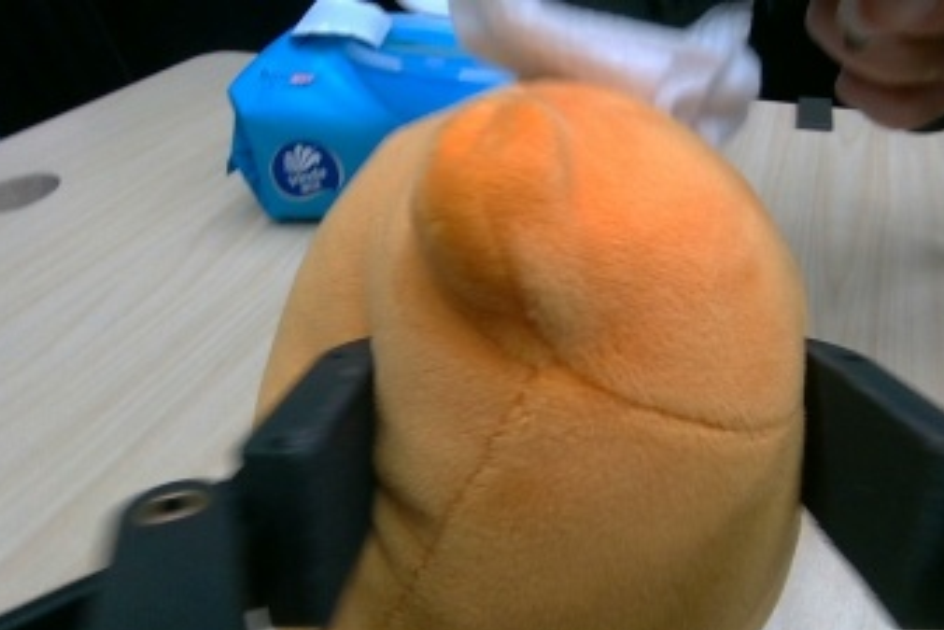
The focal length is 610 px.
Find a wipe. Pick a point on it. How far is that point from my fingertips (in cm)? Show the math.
Where the fingertips would meet: at (584, 376), depth ≈ 11.4 cm
Wipe: at (687, 68), depth ≈ 11.7 cm
Ahead = object depth - fingertip depth = 11.7 - 11.4 = 0.3 cm
Right of the fingertips ≈ 2.0 cm
Down from the fingertips ≈ -5.9 cm
Total distance = √(ahead² + right² + down²) = √(0.3² + 2.0² + (-5.9)²) = 6.2 cm
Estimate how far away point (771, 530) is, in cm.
7.8
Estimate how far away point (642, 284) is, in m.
0.068
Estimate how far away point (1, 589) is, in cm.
17.3
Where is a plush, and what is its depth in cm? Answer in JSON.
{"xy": [550, 259], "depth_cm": 6.7}
